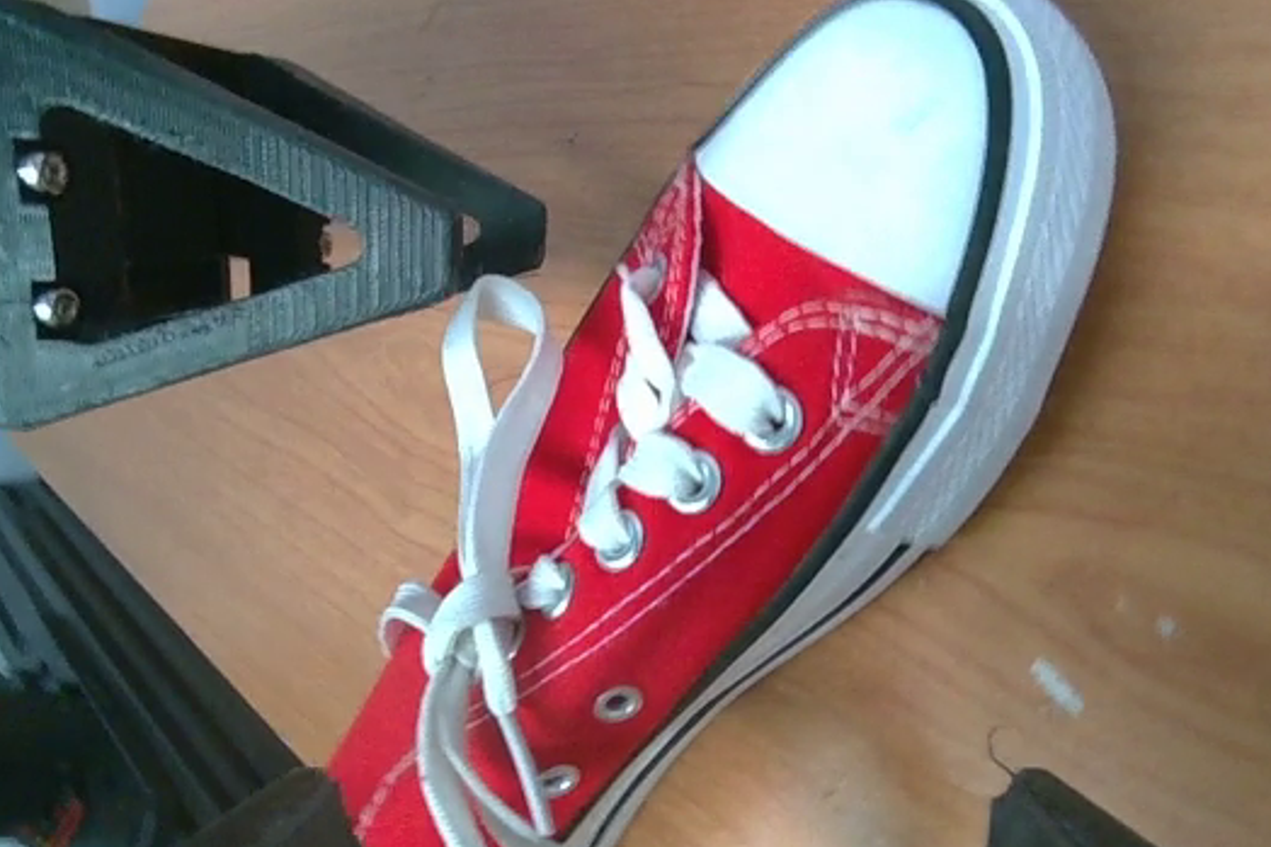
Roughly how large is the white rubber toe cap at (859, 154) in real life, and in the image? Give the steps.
True size ≈ 4.1 cm
Opposite edges: (811, 252), (935, 4)
Size in pixels = √((935 − 811)² + (252 − 4)²) = 277 px
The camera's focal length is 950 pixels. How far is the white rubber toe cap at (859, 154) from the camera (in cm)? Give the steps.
Distance = focal length × true size ÷ size in pixels = 950 × 4.1 ÷ 277 = 14.1 cm
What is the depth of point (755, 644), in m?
0.166
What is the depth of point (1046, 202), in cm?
13.8
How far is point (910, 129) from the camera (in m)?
0.140
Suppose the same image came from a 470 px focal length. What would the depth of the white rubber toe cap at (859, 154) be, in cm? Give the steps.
Distance = focal length × true size ÷ size in pixels = 470 × 4.1 ÷ 277 = 7.0 cm
